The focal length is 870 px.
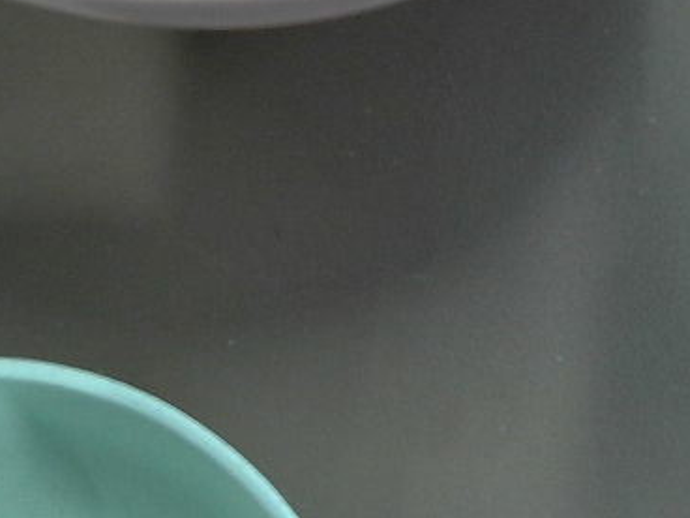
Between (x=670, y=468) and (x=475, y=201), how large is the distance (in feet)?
0.237

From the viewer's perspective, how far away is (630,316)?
19.4 cm

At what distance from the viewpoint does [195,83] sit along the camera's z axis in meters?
0.189

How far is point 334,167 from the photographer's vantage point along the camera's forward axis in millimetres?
191

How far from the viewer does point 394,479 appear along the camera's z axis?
0.191m

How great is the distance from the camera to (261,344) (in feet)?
0.621

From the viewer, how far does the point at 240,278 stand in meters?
0.189

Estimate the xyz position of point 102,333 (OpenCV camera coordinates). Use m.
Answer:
(-0.053, 0.016, 0.187)

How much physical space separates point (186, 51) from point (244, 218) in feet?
0.128

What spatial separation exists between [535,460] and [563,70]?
0.086m

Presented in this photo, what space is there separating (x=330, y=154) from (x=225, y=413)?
6.1cm

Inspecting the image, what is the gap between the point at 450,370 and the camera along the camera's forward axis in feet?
0.629

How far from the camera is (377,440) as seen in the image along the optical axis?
0.191 m

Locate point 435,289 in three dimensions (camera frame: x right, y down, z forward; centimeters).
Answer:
(2.0, 0.7, 19.2)

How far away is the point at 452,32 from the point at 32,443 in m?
0.125

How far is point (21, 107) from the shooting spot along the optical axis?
18.7 cm

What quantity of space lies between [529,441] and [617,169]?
0.206 feet

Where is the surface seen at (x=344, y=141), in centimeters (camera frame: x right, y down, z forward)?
(0.0, -2.6, 19.1)
